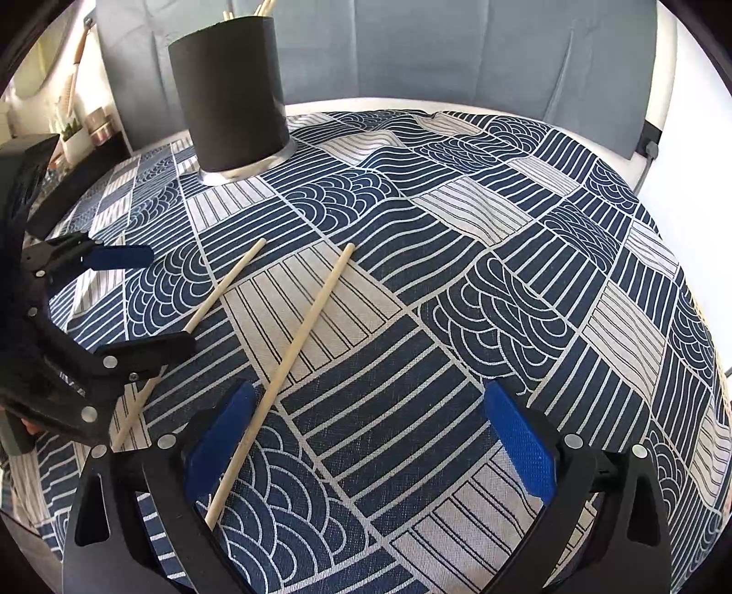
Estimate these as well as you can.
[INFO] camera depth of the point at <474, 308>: 5.5 inches
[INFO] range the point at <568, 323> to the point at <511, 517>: 4.3 inches
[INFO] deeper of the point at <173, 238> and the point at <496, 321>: the point at <173, 238>
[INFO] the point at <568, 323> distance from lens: 5.2 inches
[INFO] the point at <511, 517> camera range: 3.1 inches
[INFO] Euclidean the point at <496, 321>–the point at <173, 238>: 9.4 inches
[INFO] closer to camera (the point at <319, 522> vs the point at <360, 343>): the point at <319, 522>
